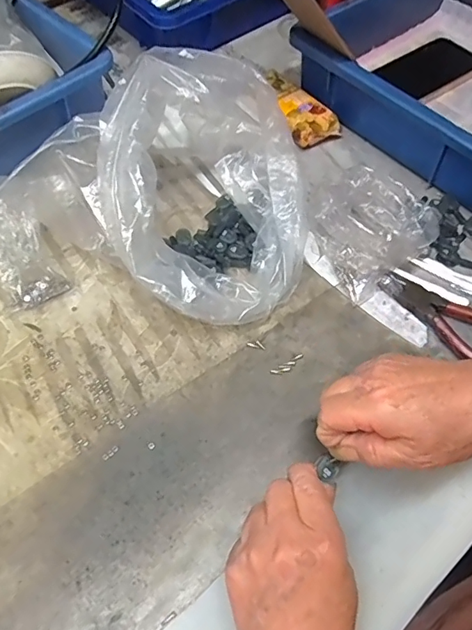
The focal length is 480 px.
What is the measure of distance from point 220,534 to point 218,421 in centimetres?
7.8

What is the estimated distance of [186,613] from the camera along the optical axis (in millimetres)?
293

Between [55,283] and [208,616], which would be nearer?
[208,616]

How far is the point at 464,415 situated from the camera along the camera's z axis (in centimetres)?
26.4

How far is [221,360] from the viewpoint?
392 millimetres

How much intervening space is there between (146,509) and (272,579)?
0.111 m

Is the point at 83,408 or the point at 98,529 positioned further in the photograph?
the point at 83,408

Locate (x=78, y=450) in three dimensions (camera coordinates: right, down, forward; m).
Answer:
(-0.116, 0.100, 0.353)

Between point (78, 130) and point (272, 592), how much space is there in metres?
0.362

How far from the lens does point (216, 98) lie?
40.1 cm

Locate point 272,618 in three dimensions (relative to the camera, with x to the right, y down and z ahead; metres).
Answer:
(0.020, 0.161, 0.255)

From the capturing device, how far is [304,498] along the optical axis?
0.929 feet

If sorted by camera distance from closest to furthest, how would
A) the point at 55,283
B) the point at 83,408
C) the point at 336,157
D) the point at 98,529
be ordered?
the point at 98,529, the point at 83,408, the point at 55,283, the point at 336,157

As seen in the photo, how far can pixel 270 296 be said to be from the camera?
401 mm

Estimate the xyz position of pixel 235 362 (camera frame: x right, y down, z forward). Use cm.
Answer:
(-0.1, 3.9, 39.0)

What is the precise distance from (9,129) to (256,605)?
441 mm

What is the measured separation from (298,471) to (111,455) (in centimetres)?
13.9

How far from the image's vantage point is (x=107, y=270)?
438mm

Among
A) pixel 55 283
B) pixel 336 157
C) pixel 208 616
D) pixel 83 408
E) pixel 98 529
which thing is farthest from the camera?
pixel 336 157

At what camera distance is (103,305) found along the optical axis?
419 millimetres

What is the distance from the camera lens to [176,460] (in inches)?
13.75

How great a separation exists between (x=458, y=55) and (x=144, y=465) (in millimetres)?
591
